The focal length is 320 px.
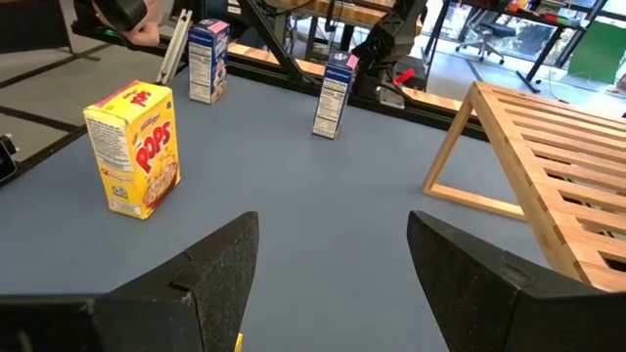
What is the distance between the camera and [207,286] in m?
0.065

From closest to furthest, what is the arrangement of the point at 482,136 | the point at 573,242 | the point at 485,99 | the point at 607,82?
the point at 573,242, the point at 485,99, the point at 482,136, the point at 607,82

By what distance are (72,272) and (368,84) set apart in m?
0.536

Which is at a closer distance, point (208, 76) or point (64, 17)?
point (208, 76)

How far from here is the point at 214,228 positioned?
340 mm

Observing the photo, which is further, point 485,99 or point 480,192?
point 480,192

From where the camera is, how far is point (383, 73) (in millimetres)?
618

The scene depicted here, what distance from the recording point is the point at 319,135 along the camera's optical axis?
1.722 ft

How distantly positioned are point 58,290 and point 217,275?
0.279m

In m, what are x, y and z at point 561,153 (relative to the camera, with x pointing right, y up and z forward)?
(0.209, 0.015, 0.261)

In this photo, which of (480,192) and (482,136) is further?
(482,136)

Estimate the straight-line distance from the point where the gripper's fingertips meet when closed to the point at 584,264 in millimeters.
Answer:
144

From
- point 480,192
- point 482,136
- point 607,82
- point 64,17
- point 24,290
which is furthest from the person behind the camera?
point 607,82

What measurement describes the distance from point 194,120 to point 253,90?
15.8 cm

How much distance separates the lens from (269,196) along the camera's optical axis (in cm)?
39.4

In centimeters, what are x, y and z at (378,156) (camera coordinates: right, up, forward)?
(10.8, 2.3, 50.7)

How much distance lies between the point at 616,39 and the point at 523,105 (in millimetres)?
4202

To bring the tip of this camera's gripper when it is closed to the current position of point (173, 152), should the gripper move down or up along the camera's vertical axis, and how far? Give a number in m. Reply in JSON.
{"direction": "up", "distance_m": 0.040}

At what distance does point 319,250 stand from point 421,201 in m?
0.179

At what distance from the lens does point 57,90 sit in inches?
69.00

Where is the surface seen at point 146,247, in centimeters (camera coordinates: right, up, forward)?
(-15.9, -7.4, 30.6)

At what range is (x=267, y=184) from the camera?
41.0cm

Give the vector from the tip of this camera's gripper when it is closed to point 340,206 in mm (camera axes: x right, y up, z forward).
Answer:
(28, -26, 292)

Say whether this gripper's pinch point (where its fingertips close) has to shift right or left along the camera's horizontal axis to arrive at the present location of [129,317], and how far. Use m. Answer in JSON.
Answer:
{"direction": "left", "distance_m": 0.035}

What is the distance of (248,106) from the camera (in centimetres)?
55.9

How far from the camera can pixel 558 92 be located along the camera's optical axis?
3196 millimetres

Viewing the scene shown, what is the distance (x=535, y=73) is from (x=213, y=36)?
13.145ft
